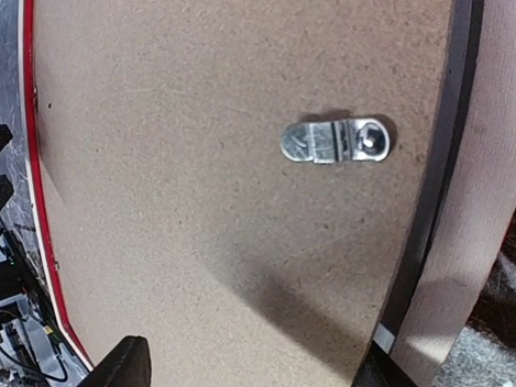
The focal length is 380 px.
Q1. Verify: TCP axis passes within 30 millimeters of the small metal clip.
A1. nope

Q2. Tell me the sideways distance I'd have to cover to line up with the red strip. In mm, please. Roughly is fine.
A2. Roughly 180 millimeters to the left.

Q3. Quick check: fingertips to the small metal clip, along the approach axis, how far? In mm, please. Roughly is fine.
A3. Estimated 18 millimeters.

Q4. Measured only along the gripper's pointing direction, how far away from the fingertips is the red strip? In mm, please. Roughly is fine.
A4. About 204 millimeters.

